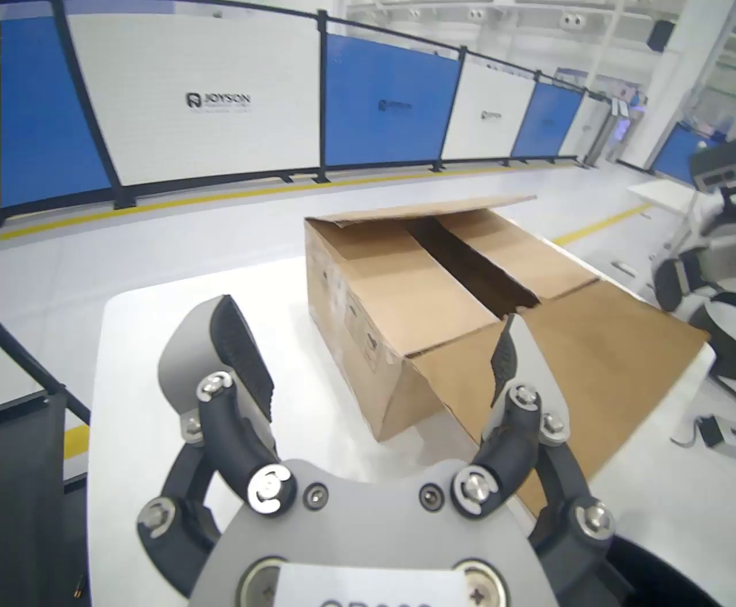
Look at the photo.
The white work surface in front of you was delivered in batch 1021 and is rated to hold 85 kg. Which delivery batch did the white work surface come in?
Batch 1021
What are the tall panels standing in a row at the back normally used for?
Partitioning off an area
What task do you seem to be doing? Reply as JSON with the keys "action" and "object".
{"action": "opening or closing the flaps", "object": "cardboard box"}
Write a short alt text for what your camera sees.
A two-fingered gripper reaches toward a partly open cardboard box on a white table.
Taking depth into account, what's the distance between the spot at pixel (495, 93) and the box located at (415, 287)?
378.1 centimetres
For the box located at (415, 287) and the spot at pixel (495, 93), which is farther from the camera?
The spot at pixel (495, 93)
